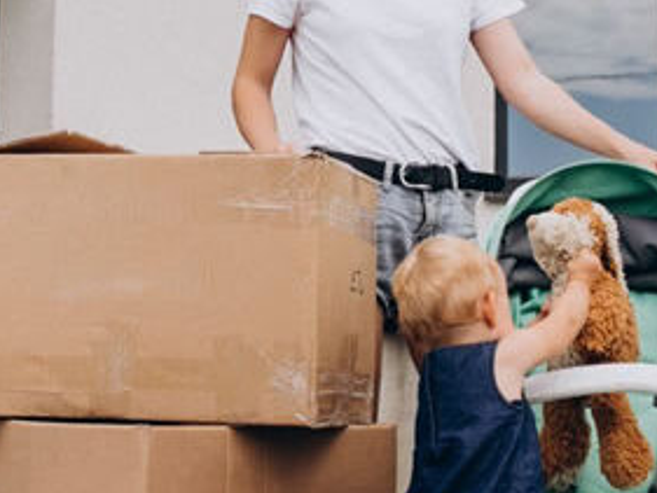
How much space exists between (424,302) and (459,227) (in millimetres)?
614

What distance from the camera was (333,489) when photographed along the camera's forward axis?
3.56 meters

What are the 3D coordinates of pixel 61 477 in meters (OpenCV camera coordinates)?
(-0.47, 0.41, 3.25)

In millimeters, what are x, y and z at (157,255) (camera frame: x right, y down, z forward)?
(-303, 16, 3247)

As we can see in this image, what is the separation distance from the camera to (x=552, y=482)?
3516mm

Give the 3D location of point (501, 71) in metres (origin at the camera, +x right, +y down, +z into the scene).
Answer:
(0.38, -0.39, 3.99)

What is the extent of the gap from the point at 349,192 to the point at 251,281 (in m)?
0.28

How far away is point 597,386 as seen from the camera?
3242 mm

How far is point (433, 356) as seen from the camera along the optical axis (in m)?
3.30

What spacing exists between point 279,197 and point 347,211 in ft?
0.63

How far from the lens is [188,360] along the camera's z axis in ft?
10.6

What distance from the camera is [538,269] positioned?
12.2 feet

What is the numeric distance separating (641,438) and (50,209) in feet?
3.97

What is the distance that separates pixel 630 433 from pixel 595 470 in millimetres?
130

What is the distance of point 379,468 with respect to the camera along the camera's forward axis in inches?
148

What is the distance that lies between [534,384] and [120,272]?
777mm

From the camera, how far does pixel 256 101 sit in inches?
149

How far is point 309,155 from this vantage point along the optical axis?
3.22 m
